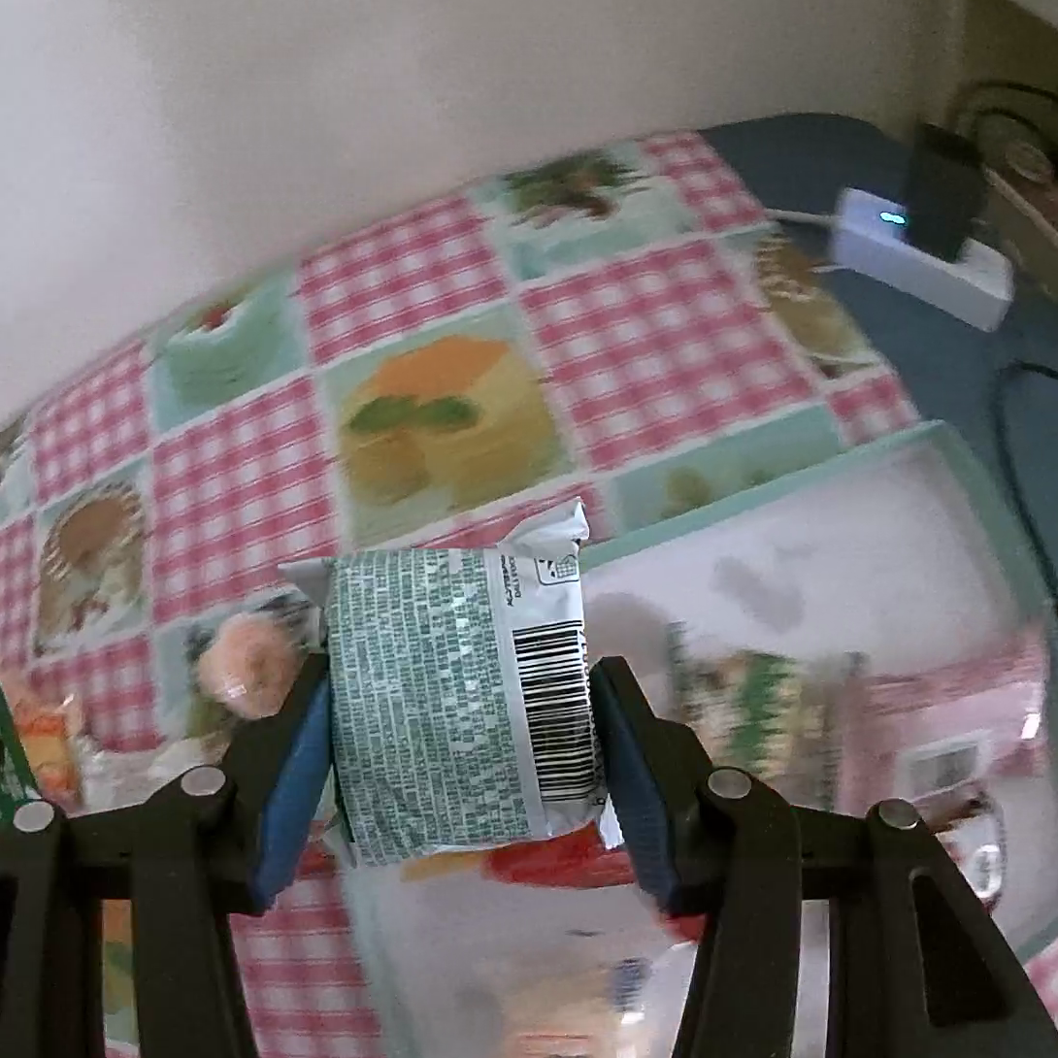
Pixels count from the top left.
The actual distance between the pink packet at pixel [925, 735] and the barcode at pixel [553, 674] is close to 15.5 centimeters.
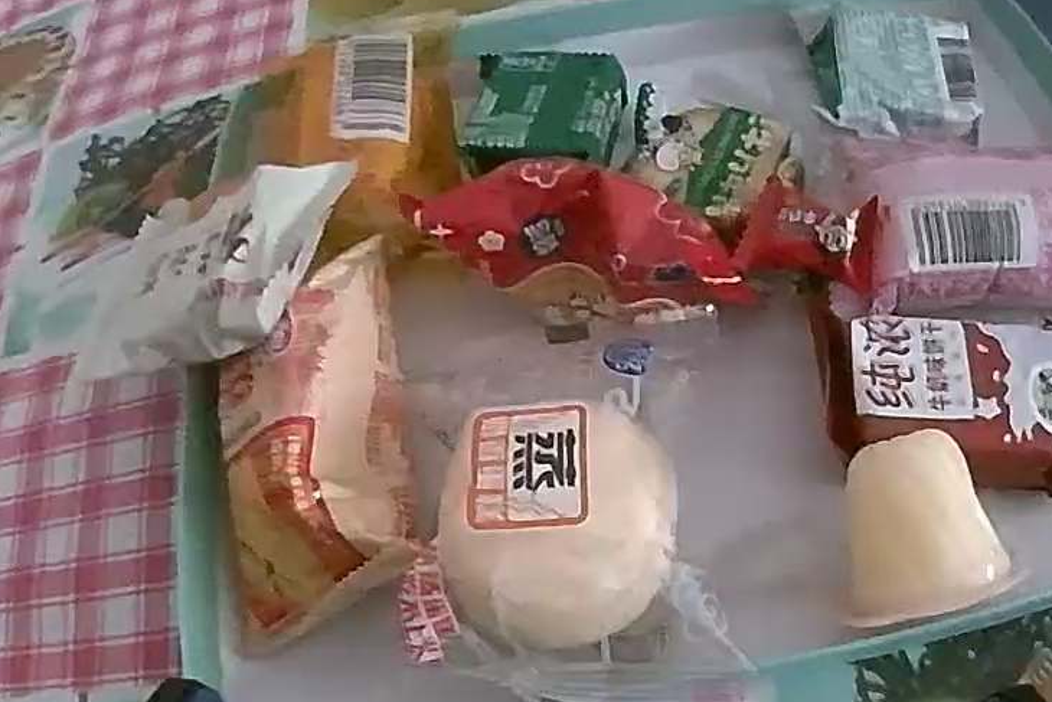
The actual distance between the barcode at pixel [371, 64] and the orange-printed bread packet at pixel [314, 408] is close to 12.4 centimeters.
